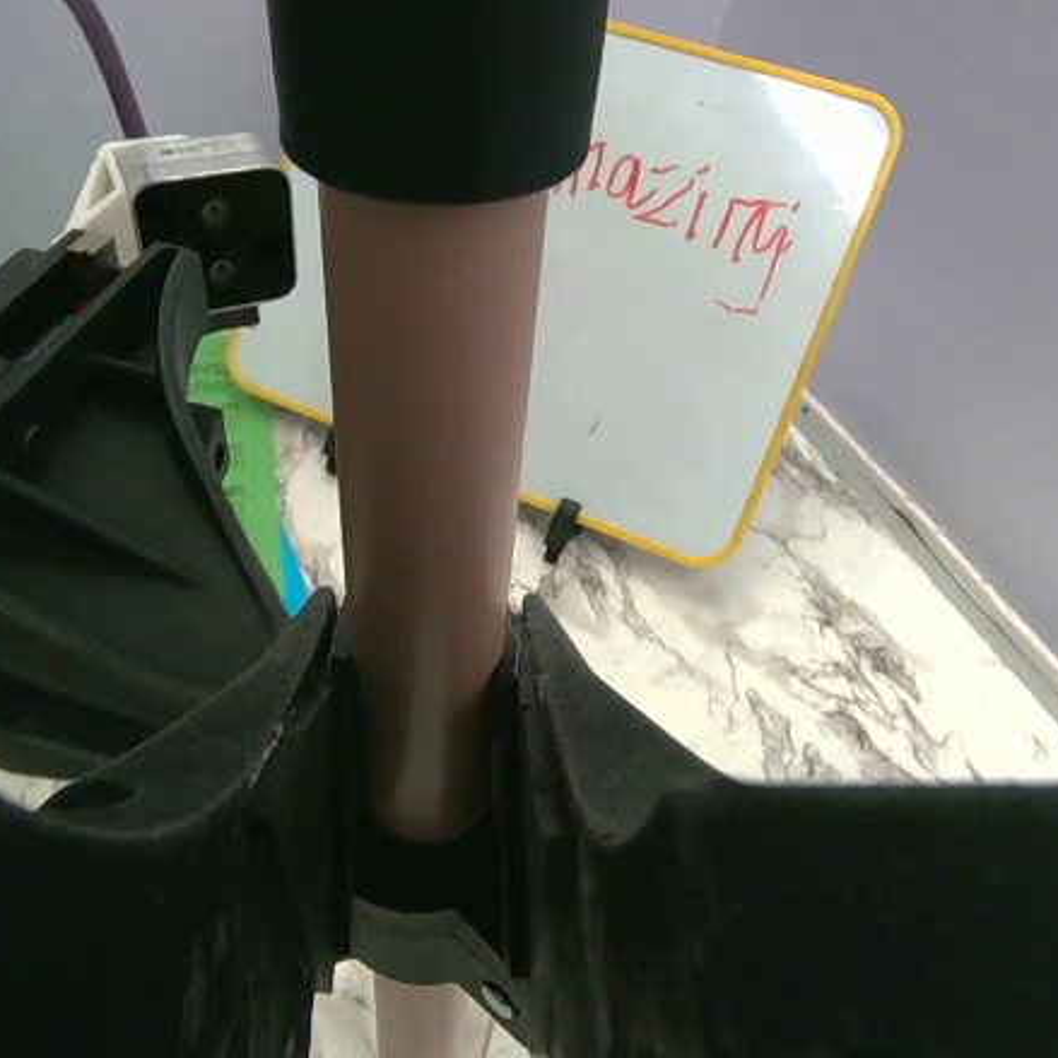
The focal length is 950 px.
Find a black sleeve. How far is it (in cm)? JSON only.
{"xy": [437, 27], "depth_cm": 6.8}
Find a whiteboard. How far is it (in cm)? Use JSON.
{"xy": [704, 232], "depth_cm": 53.3}
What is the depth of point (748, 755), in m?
0.496
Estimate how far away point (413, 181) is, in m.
0.075
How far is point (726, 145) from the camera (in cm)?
52.6
